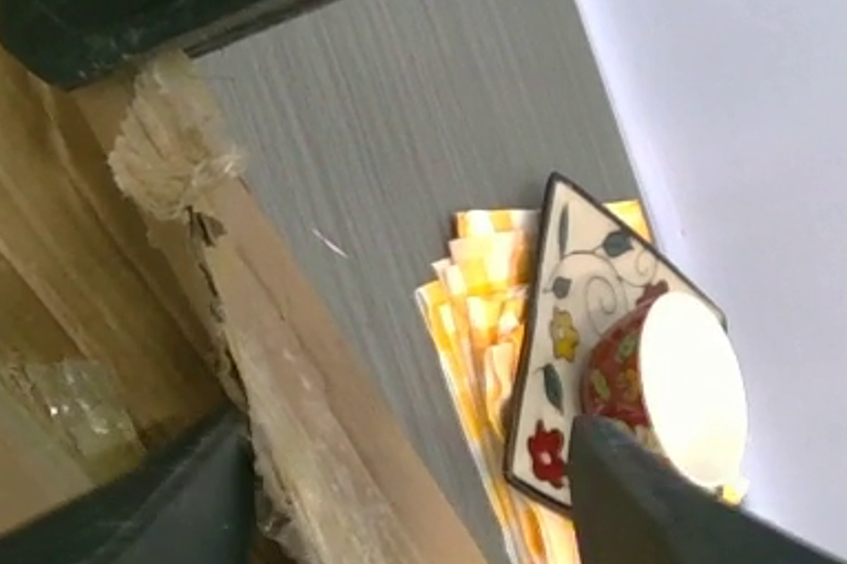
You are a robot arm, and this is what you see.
How far off is the yellow-checked cloth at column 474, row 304 from the hand's fingertips (metres)?
=> Looks like 0.345m.
